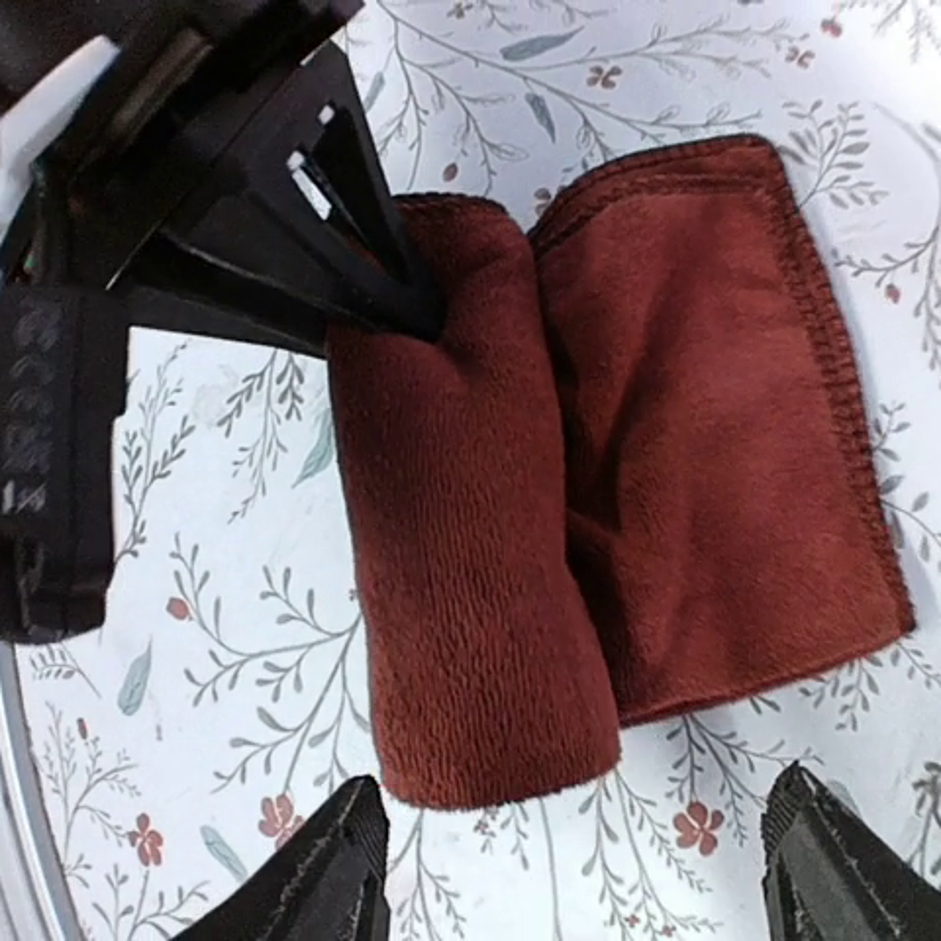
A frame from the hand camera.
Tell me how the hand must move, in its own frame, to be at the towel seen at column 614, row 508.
Right: 11 millimetres, up: 6 millimetres, forward: 86 millimetres.
